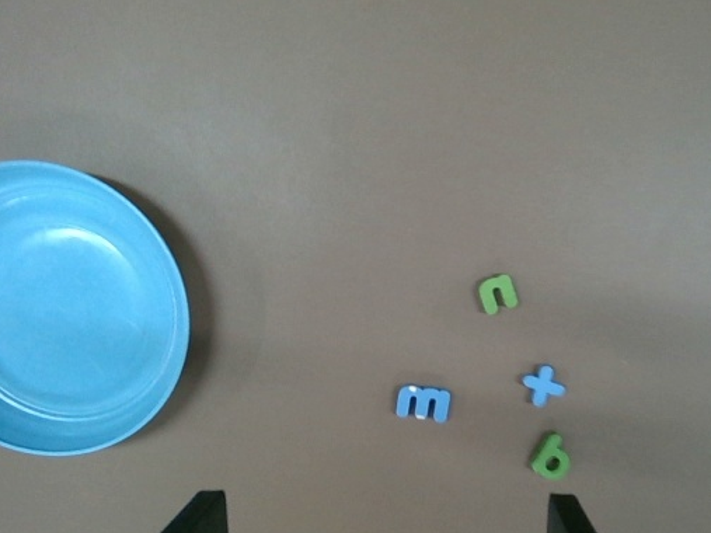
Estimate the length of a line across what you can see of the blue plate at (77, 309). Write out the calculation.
Physical span: about 19.1 cm
Opposite edges: (78, 171), (78, 453)
Span in pixels = 453 - 171 = 282 px
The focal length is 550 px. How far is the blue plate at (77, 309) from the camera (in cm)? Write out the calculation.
Depth = focal length * physical span / span in pixels = 550 * 19.1 / 282 = 37.3 cm
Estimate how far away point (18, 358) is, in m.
0.38
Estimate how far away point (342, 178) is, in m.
0.37
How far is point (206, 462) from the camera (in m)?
0.40
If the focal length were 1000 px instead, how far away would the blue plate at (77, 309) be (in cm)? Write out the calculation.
Depth = focal length * physical span / span in pixels = 1000 * 19.1 / 282 = 67.7 cm
